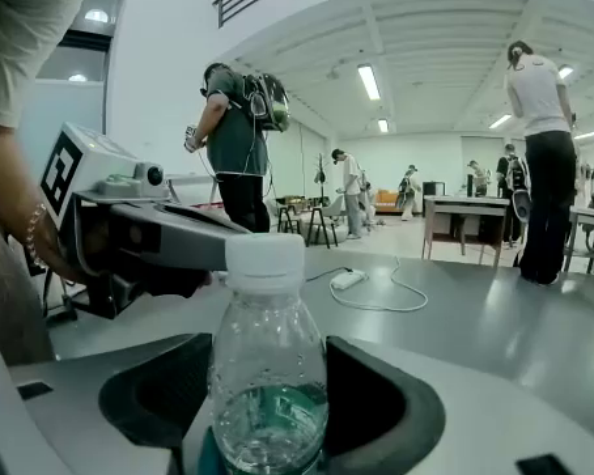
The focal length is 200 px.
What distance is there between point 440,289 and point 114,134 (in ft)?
9.17

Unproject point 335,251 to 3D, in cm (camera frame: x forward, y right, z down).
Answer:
(184.0, 36.0, 13.2)

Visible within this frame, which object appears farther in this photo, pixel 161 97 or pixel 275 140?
pixel 275 140

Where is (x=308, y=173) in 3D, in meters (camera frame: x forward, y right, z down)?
(5.078, 0.312, -1.674)

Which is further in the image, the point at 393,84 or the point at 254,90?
the point at 393,84

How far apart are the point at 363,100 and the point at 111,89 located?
4479 millimetres

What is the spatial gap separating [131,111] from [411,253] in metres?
3.42

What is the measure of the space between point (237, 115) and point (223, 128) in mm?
122

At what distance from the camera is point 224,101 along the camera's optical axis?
0.98 meters

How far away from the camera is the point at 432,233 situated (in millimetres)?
1432

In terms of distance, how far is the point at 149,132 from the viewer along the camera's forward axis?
1.56 meters

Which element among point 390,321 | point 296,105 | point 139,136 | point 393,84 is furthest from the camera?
point 296,105

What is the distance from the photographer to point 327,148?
5.79 meters

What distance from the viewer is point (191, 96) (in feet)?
6.18

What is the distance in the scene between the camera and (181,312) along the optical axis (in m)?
0.83

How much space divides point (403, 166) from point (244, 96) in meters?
5.79

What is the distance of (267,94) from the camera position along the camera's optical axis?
41.99 inches

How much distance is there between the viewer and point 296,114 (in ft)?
13.16

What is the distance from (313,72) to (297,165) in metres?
2.11

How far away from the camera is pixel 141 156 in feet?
5.03

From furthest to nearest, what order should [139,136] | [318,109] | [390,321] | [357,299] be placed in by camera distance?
[318,109] → [139,136] → [357,299] → [390,321]

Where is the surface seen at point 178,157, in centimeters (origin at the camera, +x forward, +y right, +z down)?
(188.7, -130.0, -91.4)

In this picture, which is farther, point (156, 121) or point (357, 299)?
point (156, 121)
